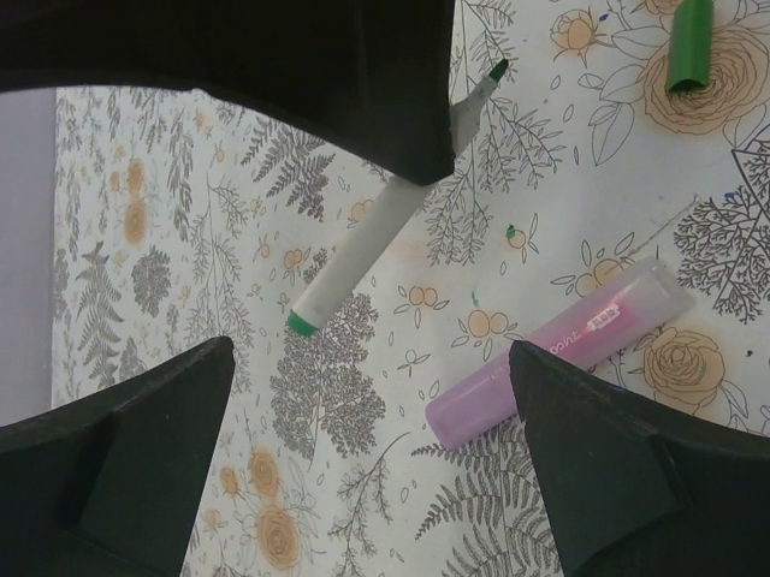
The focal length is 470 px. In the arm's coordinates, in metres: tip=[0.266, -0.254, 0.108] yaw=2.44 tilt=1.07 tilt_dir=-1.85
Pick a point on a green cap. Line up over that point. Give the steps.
Green cap: at (688, 54)
Spot straight below the gripper: (485, 339)
Error right in the image ≈ 0.083 m
Error up in the image ≈ 0.105 m
Image right, in the arm's axes = (cos(yaw), sin(yaw)) = (cos(2.44), sin(2.44)) = (-0.764, 0.645)
Image up, in the arm's axes = (-sin(yaw), cos(yaw)) = (-0.645, -0.764)
Move = error right × image right + error up × image up = 0.083 × (-0.764, 0.645) + 0.105 × (-0.645, -0.764) = (-0.131, -0.027) m
Target = tip + move = (0.266, -0.254) + (-0.131, -0.027) = (0.135, -0.281) m
Length of the move = √((-0.131)² + (-0.027)²) = 0.134 m
Lined up before moving (within 0.02 m)? 0.134 ≥ 0.02, so no
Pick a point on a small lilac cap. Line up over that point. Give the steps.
Small lilac cap: at (479, 402)
Spot straight below the gripper: (485, 339)
Error right in the image ≈ 0.005 m
Error up in the image ≈ -0.026 m
Image right, in the arm's axes = (cos(yaw), sin(yaw)) = (cos(2.44), sin(2.44)) = (-0.764, 0.645)
Image up, in the arm's axes = (-sin(yaw), cos(yaw)) = (-0.645, -0.764)
Move = error right × image right + error up × image up = 0.005 × (-0.764, 0.645) + (-0.026) × (-0.645, -0.764) = (0.013, 0.023) m
Target = tip + move = (0.266, -0.254) + (0.013, 0.023) = (0.279, -0.231) m
Length of the move = √(0.013² + 0.023²) = 0.026 m
Lined up before moving (within 0.02 m)? 0.026 ≥ 0.02, so no
